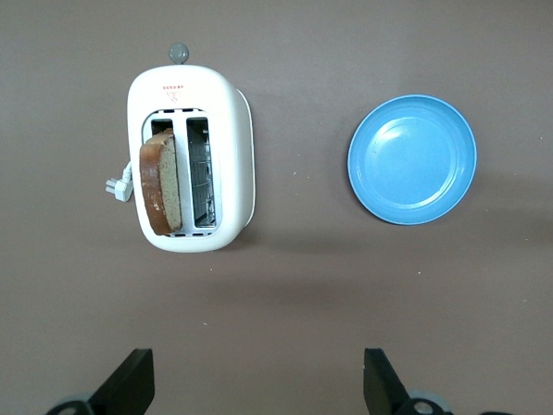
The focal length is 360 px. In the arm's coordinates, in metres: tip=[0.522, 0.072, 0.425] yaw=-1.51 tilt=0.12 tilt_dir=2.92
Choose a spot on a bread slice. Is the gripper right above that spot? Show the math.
Bread slice: at (159, 179)
Spot straight below the gripper: (285, 204)
Offset right in the image ≈ -0.119 m
Offset up in the image ≈ 0.064 m
Image right, in the arm's axes = (cos(yaw), sin(yaw)) = (cos(-1.51), sin(-1.51)) = (0.061, -0.998)
Image up, in the arm's axes = (-sin(yaw), cos(yaw)) = (0.998, 0.061)
Move = offset right × image right + offset up × image up = -0.119 × (0.061, -0.998) + 0.064 × (0.998, 0.061) = (0.057, 0.123) m
Goal = tip + move = (0.522, 0.072) + (0.057, 0.123) = (0.579, 0.195) m
Length of the move = √(0.057² + 0.123²) = 0.136 m
Lined up (within 0.02 m)? 0.136 ≥ 0.02, so no
